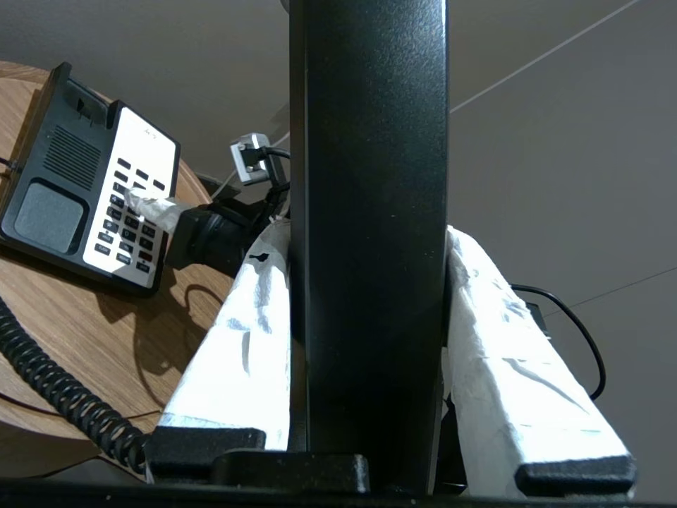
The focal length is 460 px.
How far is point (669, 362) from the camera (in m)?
0.839
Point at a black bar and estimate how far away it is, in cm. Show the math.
Pixel: (369, 106)
Endpoints: (291, 246), (444, 246)
Apparent size = 444 - 291 = 153 px
Real size: about 3.9 cm
Distance = focal length * real size / apparent size = 460 * 3.9 / 153 = 11.7 cm
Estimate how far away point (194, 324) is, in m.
0.539
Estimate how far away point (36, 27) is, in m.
0.570
